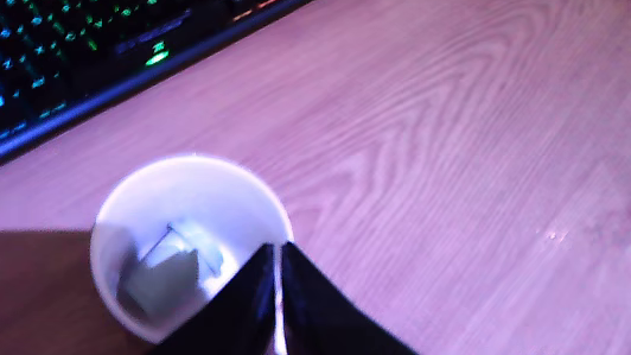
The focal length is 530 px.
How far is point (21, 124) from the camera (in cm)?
28.8
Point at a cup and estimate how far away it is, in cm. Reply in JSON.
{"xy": [208, 190], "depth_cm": 25.0}
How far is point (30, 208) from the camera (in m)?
0.293
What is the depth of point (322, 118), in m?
0.363
